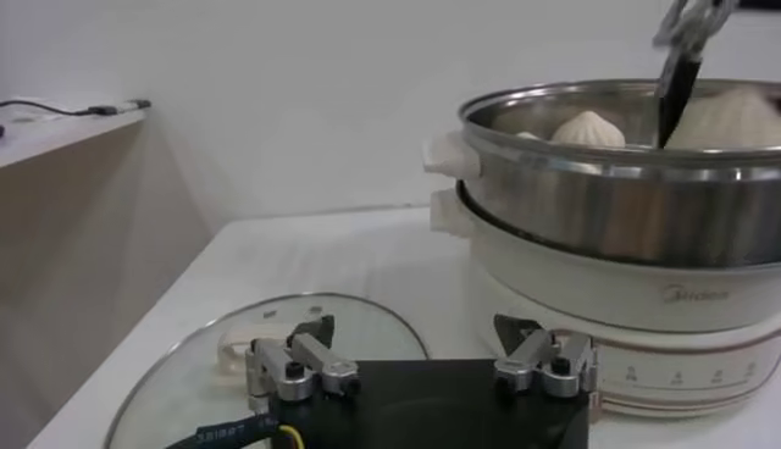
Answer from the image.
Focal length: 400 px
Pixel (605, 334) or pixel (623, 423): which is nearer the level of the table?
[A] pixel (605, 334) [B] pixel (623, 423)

[B]

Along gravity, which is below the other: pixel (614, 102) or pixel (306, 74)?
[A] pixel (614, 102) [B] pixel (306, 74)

[A]

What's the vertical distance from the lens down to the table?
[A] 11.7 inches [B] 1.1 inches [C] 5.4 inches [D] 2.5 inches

[A]

